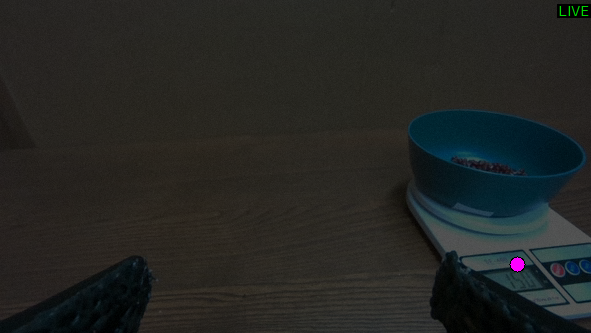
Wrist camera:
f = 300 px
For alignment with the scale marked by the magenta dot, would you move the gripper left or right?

right

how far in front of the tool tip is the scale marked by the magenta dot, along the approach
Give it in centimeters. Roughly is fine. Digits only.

14

